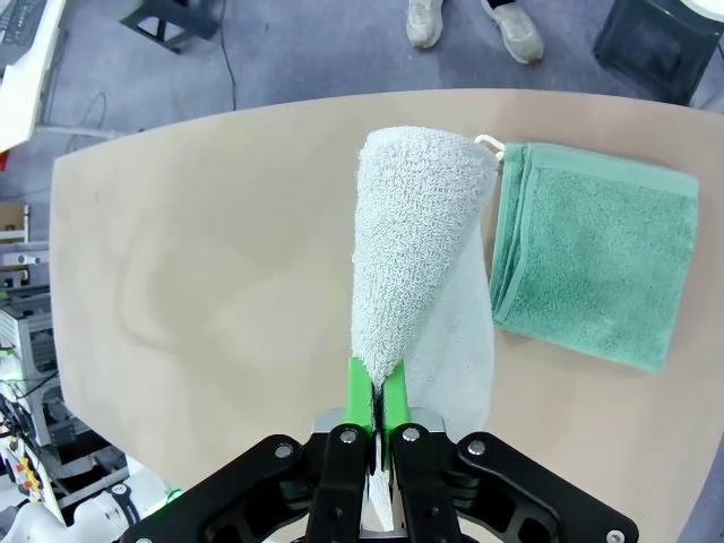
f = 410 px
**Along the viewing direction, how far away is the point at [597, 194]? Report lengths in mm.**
About 302 mm.

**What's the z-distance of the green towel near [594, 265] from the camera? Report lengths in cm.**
30.7 cm from the camera.

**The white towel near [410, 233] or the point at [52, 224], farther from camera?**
My answer is the point at [52, 224].

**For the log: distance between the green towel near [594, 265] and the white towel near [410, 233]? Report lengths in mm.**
My estimate is 250 mm.

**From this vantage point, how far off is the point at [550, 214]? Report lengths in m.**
Around 0.323 m.

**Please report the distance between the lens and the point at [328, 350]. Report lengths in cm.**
The camera is 44.4 cm from the point at [328, 350].

